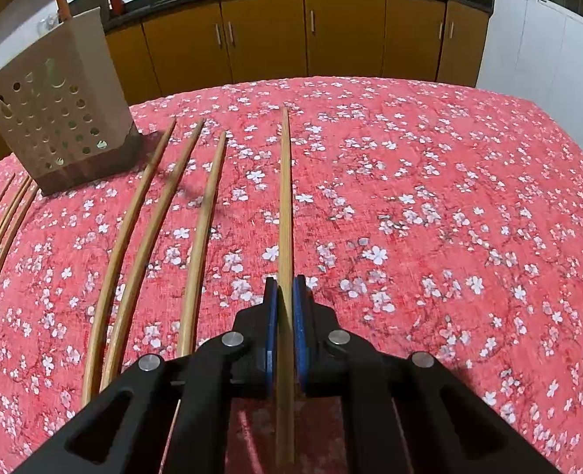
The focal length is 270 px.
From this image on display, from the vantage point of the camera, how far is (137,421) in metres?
0.046

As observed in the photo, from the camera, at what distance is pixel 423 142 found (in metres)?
0.206

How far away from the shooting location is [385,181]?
17.6 centimetres

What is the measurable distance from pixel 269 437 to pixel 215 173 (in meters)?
0.169

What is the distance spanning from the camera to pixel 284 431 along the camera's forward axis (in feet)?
0.297

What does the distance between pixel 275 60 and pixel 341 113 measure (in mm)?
1135

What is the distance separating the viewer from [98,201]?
179mm

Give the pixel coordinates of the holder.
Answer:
(62,108)

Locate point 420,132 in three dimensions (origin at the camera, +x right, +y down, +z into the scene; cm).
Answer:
(11.9, -9.3, 21.5)

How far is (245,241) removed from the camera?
0.493ft

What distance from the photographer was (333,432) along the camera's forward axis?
0.090 meters

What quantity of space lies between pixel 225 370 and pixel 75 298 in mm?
131

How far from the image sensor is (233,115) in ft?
0.785

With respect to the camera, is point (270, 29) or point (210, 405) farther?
point (270, 29)

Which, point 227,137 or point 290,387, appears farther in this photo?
point 227,137

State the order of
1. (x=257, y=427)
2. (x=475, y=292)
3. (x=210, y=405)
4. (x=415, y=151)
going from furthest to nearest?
1. (x=415, y=151)
2. (x=475, y=292)
3. (x=257, y=427)
4. (x=210, y=405)

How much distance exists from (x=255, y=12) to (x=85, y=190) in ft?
3.834

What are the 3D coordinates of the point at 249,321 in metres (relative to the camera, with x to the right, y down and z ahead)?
(-0.014, 0.030, 0.092)
